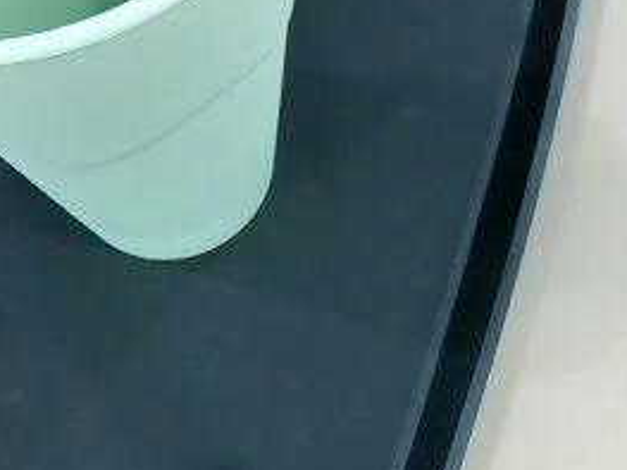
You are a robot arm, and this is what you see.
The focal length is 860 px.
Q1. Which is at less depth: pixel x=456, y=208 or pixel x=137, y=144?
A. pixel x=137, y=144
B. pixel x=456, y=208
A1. A.

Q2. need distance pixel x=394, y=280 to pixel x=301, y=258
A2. 0.029 metres

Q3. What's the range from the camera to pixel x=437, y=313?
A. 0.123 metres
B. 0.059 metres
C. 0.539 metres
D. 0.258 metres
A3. D.

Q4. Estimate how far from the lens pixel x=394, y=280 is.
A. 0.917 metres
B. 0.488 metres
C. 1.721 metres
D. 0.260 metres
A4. D.

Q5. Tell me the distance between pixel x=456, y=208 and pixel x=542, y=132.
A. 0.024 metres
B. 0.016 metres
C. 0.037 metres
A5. C.

